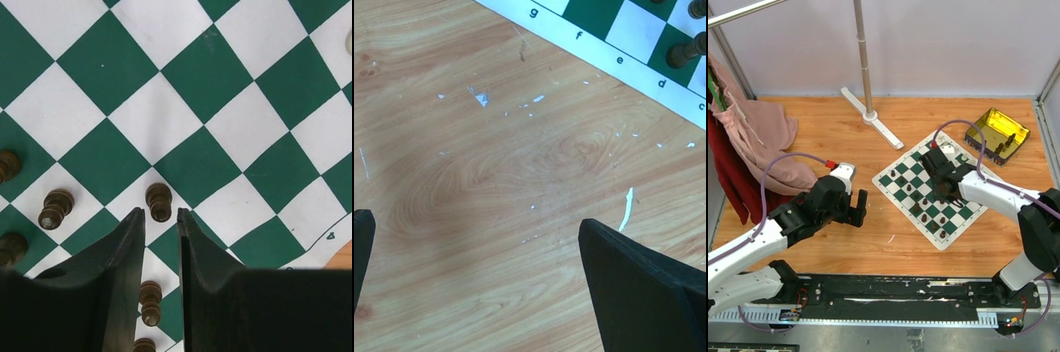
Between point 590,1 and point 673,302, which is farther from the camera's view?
point 590,1

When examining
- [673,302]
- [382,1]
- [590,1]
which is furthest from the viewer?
[590,1]

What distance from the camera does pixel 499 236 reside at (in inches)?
10.25

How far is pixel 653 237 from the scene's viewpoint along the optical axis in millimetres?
291

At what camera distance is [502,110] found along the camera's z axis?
259mm

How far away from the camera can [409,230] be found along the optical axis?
243 mm

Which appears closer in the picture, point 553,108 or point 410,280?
point 410,280

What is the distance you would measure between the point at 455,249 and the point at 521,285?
56 millimetres

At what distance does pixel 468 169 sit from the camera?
0.831 feet

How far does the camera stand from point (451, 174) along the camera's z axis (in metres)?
0.25

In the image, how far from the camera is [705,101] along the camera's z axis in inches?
11.78

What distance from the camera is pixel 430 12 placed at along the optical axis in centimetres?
24.4

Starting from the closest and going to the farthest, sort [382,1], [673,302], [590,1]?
1. [673,302]
2. [382,1]
3. [590,1]

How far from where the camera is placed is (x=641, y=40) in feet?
0.93

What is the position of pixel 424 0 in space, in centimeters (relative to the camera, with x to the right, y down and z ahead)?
(-7.4, -12.4, 24.3)

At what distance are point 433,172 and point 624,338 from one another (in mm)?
176

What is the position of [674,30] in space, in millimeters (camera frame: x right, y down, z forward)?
(109, -111, 291)

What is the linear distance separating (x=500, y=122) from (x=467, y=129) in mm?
25

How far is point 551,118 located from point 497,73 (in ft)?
0.17

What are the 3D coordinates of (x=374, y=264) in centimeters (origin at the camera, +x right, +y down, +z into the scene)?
(-10.9, 6.2, 23.8)

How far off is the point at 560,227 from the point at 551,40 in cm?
13.8

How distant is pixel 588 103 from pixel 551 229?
98mm

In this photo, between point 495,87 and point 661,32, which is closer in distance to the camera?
point 495,87
